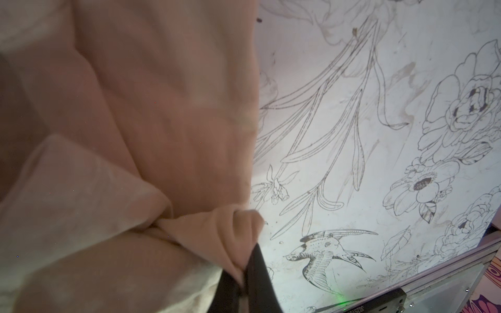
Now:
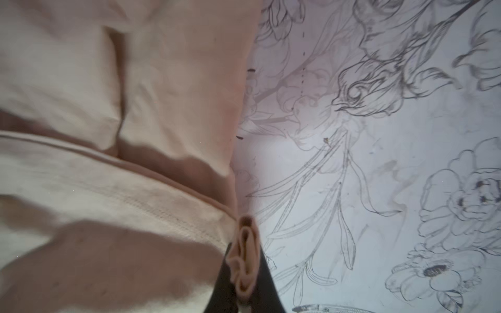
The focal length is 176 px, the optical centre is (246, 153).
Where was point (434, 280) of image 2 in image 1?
[420, 193]
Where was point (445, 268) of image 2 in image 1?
[430, 180]
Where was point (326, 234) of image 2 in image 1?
[340, 153]
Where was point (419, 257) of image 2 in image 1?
[413, 171]
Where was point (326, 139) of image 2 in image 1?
[355, 30]
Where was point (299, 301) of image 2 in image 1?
[307, 230]
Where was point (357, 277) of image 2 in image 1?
[362, 197]
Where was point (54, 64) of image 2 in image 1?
out of view
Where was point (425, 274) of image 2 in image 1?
[414, 188]
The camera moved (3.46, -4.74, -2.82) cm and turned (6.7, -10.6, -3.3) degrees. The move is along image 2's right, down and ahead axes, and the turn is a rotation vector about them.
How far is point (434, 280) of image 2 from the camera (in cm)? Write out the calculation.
In image 1: (420, 193)
Lens distortion: small, but non-square pixels can throw off triangulation
Depth by eye ≈ 18.6 cm
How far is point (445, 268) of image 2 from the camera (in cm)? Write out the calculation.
In image 1: (430, 180)
Lens distortion: small, but non-square pixels can throw off triangulation
Depth by eye ≈ 18.1 cm
